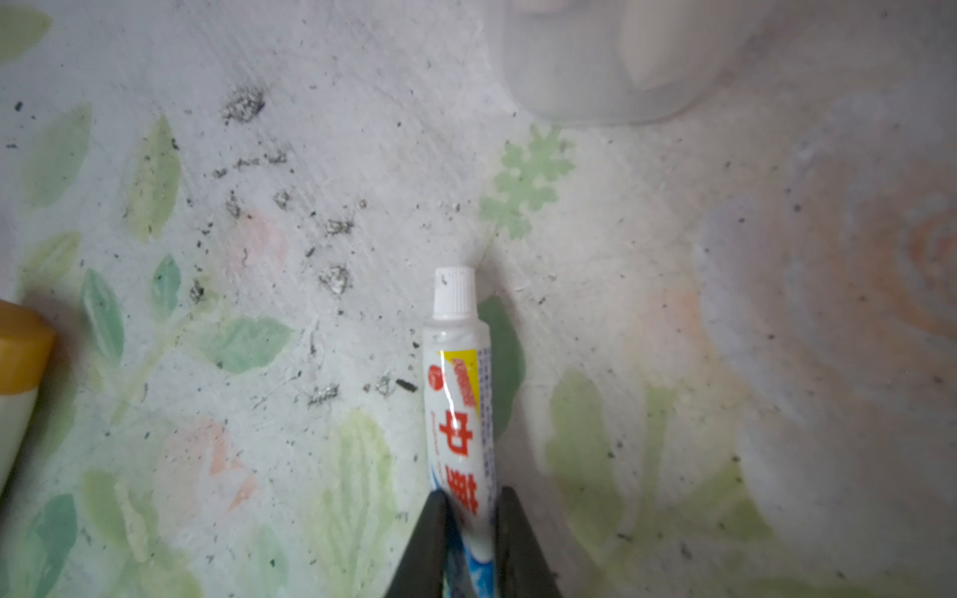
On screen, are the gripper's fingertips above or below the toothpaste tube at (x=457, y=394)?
Below

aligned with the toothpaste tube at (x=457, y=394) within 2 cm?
Nope

